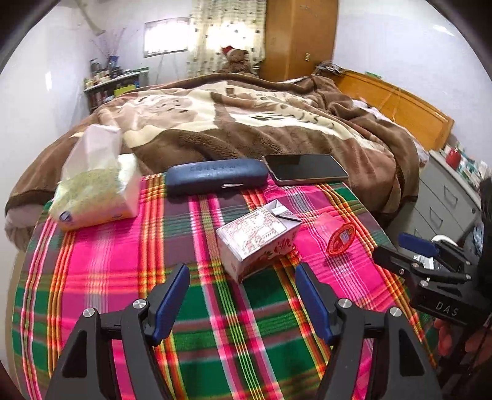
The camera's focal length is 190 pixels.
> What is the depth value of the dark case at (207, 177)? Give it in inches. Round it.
About 10 inches.
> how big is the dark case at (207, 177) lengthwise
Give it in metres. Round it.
Approximately 0.14 metres.
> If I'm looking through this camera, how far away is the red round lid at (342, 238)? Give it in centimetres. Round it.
The red round lid at (342, 238) sits about 19 centimetres away.
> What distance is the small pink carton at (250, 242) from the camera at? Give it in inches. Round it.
Roughly 6 inches.
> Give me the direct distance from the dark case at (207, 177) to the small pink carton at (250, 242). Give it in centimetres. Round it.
My estimate is 13 centimetres.
